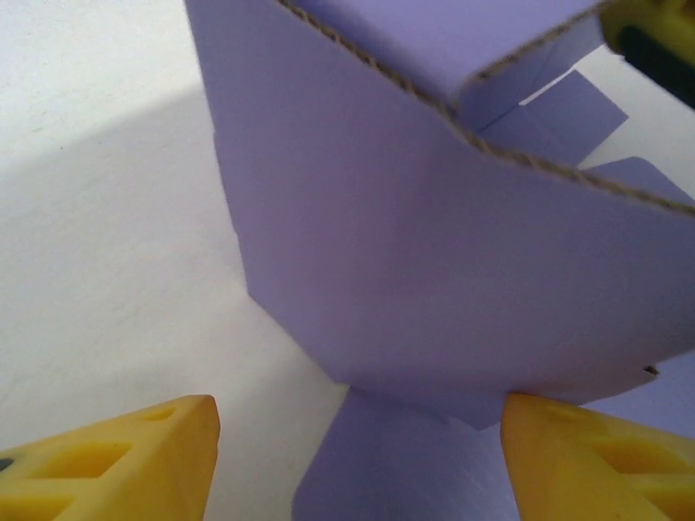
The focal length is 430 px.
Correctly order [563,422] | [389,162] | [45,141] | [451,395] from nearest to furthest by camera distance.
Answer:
[389,162] < [563,422] < [451,395] < [45,141]

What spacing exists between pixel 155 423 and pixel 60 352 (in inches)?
2.25

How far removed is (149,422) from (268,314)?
0.058 meters

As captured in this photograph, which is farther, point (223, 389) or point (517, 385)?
point (223, 389)

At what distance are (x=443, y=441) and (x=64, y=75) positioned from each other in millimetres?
184

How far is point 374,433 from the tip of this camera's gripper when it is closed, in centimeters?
3.5

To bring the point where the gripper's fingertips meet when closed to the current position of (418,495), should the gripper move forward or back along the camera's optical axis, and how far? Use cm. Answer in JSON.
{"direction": "forward", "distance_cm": 2.6}

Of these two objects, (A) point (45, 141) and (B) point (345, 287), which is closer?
(B) point (345, 287)

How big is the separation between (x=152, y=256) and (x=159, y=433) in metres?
0.073

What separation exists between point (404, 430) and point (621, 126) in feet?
0.675

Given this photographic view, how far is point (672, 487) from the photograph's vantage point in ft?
0.185

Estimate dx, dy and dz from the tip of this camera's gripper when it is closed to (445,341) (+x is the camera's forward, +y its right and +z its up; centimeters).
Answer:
(-1.3, 1.7, 1.9)

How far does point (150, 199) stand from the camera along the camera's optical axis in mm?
142

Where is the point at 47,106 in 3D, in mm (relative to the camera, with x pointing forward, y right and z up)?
(149, -105, 54)

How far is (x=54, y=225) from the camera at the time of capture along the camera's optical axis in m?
0.130

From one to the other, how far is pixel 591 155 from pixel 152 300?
20.7 cm

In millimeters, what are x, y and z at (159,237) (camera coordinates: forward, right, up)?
(136, -59, 8)

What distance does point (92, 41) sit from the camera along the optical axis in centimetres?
16.7

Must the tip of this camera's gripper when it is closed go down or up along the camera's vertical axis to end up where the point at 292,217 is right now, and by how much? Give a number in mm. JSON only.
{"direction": "up", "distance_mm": 42}

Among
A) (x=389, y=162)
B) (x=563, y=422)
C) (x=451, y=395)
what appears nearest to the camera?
(x=389, y=162)

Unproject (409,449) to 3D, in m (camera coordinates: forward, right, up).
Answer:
(0.124, 0.019, -0.055)

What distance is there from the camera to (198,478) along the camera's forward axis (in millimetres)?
84

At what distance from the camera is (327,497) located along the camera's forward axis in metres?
0.113

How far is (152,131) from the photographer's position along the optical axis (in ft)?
0.506

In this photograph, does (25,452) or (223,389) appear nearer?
(25,452)

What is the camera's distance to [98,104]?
0.506ft

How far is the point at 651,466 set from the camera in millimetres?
68
